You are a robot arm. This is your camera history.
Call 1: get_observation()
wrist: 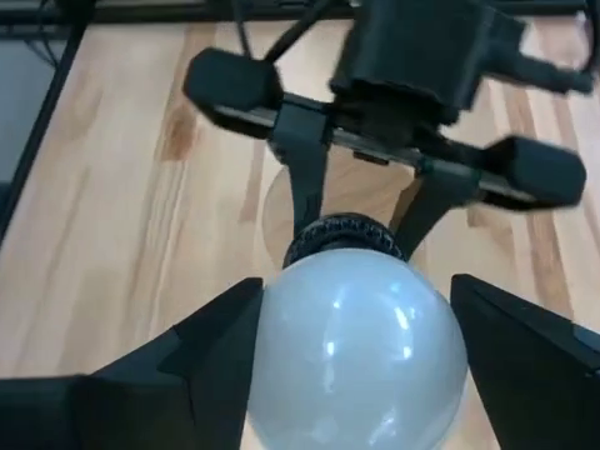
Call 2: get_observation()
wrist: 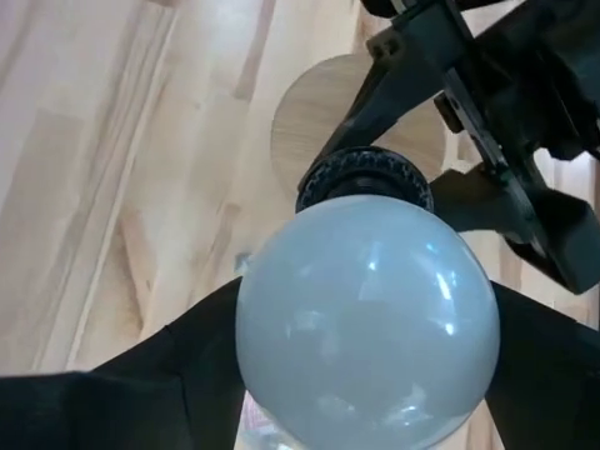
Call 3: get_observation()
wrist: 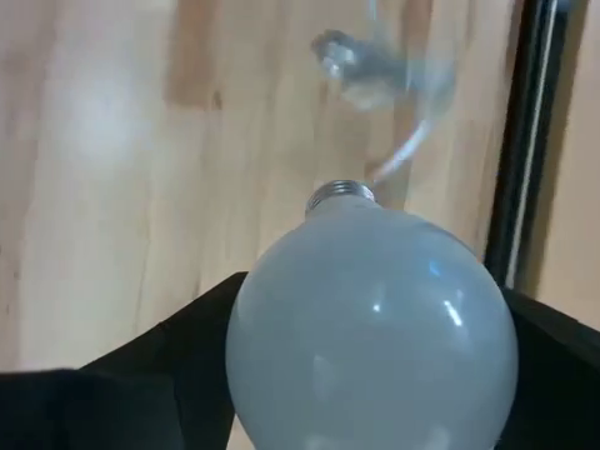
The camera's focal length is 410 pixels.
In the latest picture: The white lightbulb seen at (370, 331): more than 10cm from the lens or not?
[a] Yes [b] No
[b] No
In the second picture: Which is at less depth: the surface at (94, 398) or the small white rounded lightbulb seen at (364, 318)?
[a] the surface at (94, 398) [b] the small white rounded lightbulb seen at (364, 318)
[a] the surface at (94, 398)
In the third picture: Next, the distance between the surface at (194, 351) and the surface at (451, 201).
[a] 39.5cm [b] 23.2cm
[a] 39.5cm
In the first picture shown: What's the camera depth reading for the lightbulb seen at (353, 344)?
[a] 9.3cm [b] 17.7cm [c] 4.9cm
[a] 9.3cm
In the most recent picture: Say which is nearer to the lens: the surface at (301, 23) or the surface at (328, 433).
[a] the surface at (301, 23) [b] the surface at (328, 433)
[b] the surface at (328, 433)
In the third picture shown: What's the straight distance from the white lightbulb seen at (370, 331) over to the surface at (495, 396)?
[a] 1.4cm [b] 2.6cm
[b] 2.6cm
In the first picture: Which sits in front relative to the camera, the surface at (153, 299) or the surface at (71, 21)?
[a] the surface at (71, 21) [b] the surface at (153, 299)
[b] the surface at (153, 299)
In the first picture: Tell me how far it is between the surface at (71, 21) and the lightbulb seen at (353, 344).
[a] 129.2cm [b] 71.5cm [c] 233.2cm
[b] 71.5cm
